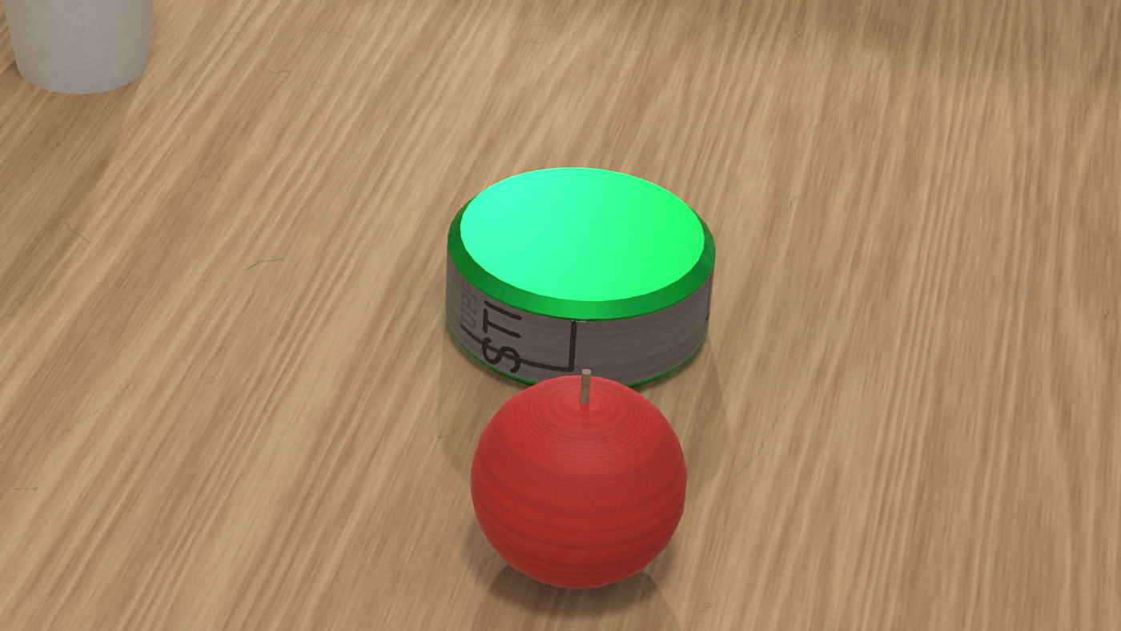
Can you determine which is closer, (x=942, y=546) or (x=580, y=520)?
(x=580, y=520)

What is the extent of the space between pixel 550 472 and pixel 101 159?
0.279m

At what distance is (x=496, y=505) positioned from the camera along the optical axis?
0.677m

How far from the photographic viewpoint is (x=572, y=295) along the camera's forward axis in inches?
29.88

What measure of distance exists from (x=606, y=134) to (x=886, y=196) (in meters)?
0.105

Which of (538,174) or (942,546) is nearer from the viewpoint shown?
(942,546)

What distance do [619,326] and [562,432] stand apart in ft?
0.308

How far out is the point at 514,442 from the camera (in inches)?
26.60

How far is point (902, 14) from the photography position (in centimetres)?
99.6

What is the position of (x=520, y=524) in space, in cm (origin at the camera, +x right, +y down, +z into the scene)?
(-1.1, 5.6, 67.3)

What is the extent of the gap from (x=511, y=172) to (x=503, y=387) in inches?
5.04

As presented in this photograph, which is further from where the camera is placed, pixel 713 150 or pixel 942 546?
pixel 713 150

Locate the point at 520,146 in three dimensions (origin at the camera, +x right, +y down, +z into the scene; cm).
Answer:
(-1.5, -6.1, 89.8)

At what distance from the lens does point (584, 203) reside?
80.2cm

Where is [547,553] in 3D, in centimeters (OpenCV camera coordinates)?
(-0.4, 6.4, 67.4)

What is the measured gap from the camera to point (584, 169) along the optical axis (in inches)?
32.28

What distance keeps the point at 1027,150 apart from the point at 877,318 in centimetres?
13.1

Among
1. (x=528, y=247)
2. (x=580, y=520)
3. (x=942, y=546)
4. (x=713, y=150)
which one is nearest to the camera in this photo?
(x=580, y=520)

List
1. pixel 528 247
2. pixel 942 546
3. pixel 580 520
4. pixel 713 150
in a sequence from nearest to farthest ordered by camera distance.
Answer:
pixel 580 520 → pixel 942 546 → pixel 528 247 → pixel 713 150

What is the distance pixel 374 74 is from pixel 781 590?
12.35 inches

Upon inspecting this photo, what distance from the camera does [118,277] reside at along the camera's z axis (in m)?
0.817

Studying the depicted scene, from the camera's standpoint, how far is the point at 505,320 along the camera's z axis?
2.510 feet

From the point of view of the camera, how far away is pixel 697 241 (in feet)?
2.583
